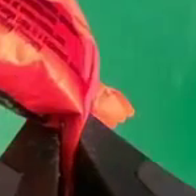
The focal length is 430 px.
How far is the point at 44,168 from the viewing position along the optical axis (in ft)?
0.24

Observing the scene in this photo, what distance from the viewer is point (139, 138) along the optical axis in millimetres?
272

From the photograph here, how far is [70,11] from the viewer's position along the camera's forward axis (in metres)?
0.10

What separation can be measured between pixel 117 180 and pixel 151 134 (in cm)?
20.9

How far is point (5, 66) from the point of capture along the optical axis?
0.09 m

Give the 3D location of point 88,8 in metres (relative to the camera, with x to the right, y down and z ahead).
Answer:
(-0.006, -0.052, 0.246)

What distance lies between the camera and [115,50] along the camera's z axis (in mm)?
258

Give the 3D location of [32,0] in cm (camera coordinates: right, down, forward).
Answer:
(-1.5, -2.2, 9.4)

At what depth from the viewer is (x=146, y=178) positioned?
72mm

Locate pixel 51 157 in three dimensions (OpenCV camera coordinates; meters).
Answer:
(-0.009, 0.011, 0.078)

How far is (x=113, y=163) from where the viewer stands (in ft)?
0.25

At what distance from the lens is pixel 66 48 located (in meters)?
0.10

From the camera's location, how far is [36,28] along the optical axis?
9.3cm
